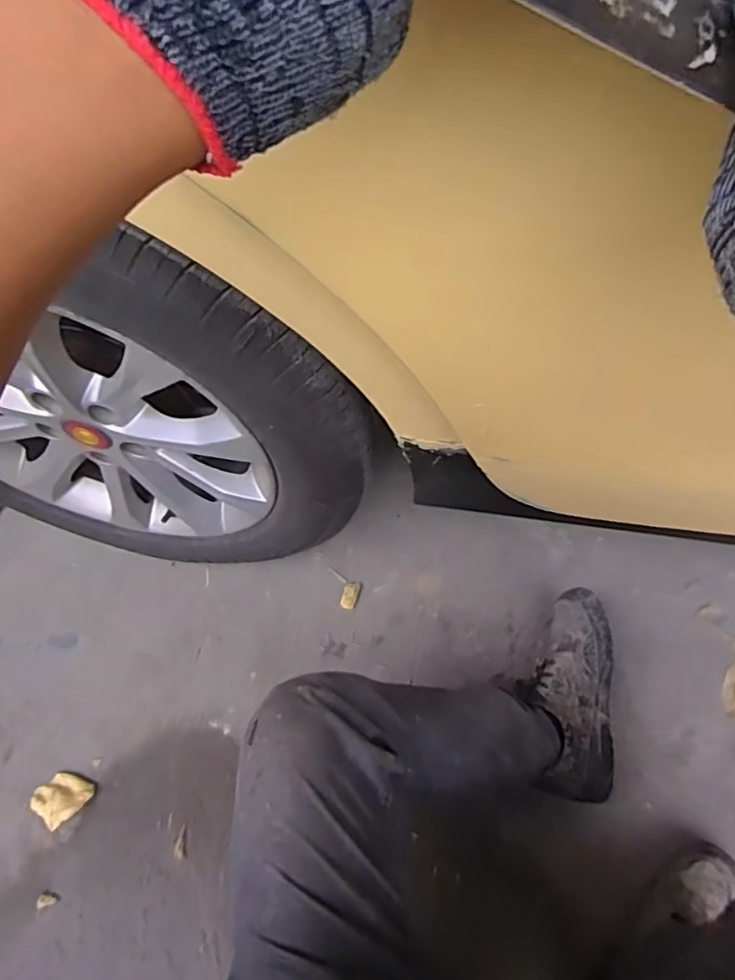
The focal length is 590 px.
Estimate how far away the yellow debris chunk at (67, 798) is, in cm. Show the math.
Endpoints: (40, 819), (89, 778)
Actual size ≈ 8.6 cm
Size in pixels = √((89 − 40)² + (819 − 778)²) = 64 px
Distance = focal length × actual size ÷ size in pixels = 590 × 8.6 ÷ 64 = 79.3 cm
